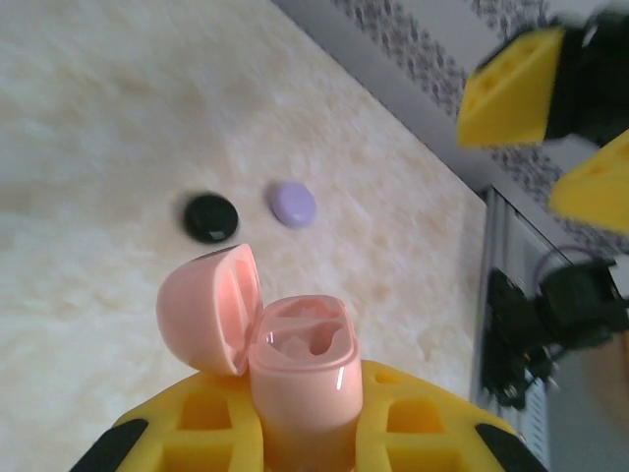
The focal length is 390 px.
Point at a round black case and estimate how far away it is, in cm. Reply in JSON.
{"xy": [212, 217], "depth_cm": 33.2}
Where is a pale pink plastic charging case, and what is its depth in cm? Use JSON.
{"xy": [304, 379], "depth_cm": 6.2}
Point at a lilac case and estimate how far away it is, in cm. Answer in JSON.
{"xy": [293, 205], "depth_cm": 39.1}
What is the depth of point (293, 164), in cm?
44.9
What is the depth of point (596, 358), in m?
0.639
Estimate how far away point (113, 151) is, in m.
0.328
